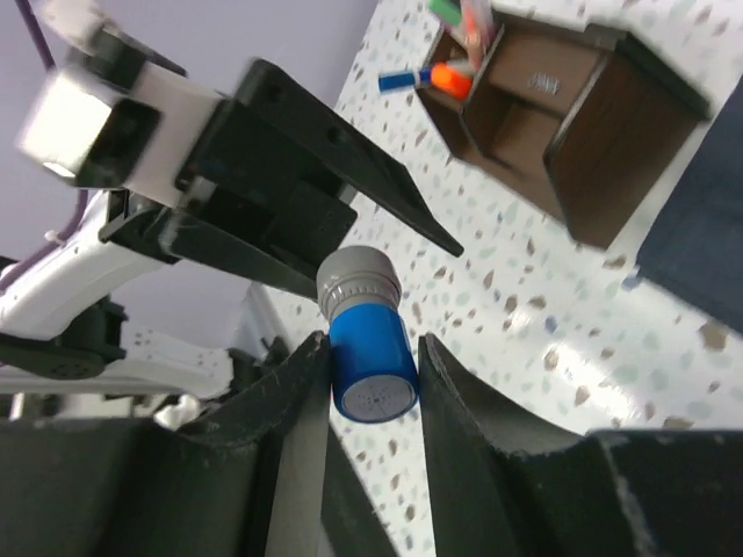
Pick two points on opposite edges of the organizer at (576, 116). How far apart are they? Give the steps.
Physical size ≈ 16.9 cm
Edges: (488, 52), (652, 183)
Size in pixels = sqrt((652 - 488)^2 + (183 - 52)^2) = 210 px
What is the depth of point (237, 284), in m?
0.984
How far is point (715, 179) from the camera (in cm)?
32.8
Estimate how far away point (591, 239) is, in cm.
38.1
